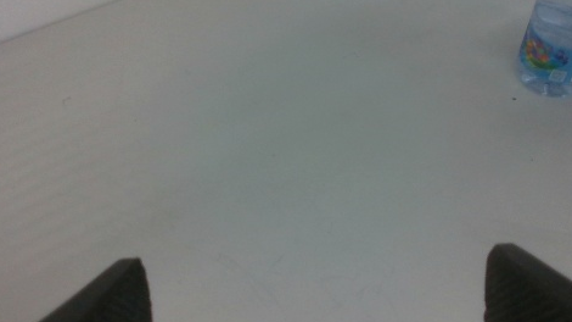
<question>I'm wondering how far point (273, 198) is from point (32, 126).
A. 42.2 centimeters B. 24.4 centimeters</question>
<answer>B. 24.4 centimeters</answer>
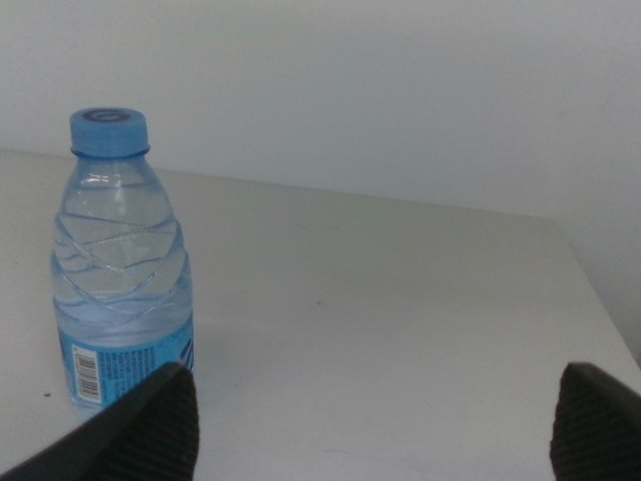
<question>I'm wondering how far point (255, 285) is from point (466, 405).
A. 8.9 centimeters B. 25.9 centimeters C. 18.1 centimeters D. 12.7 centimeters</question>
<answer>C. 18.1 centimeters</answer>
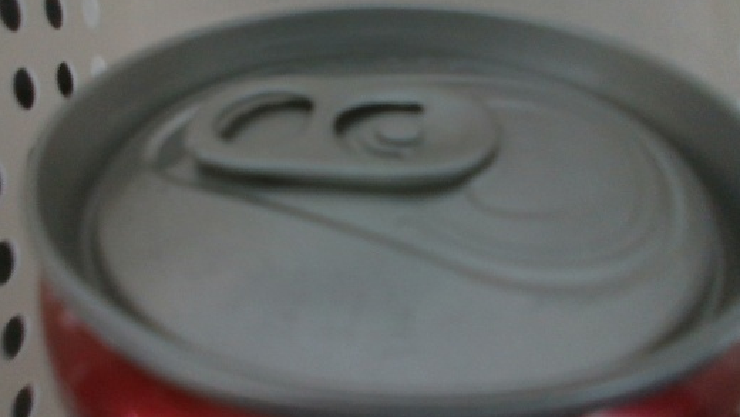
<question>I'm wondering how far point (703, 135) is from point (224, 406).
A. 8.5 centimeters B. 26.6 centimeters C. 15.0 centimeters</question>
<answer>C. 15.0 centimeters</answer>
